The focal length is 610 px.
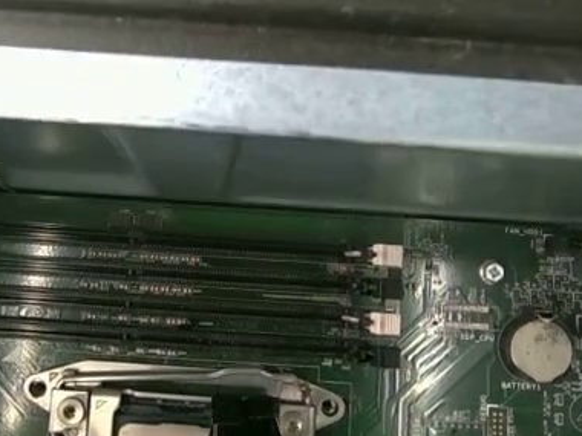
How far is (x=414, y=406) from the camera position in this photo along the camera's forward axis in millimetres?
206

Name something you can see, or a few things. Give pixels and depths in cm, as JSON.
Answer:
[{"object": "cover", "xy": [95, 424], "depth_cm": 18.4}]

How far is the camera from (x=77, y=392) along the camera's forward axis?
0.607 feet

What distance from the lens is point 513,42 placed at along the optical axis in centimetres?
5.7

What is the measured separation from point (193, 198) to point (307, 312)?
52 millimetres

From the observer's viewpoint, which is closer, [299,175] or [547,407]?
[299,175]

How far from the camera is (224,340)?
0.644ft

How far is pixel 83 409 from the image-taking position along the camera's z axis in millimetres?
184

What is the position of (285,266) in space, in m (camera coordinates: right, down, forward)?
(-0.002, 0.016, 0.201)

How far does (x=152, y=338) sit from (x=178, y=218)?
0.040 m

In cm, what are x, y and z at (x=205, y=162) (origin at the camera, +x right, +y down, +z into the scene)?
(-2.0, -1.3, 13.9)

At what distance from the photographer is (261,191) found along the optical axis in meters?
0.176

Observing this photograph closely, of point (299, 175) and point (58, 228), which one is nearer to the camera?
point (299, 175)

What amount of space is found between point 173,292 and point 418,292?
80 mm

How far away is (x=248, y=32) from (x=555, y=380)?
0.194 meters

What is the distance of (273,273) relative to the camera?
200 millimetres

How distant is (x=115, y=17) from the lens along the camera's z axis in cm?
5.2

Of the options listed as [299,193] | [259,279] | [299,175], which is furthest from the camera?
[259,279]
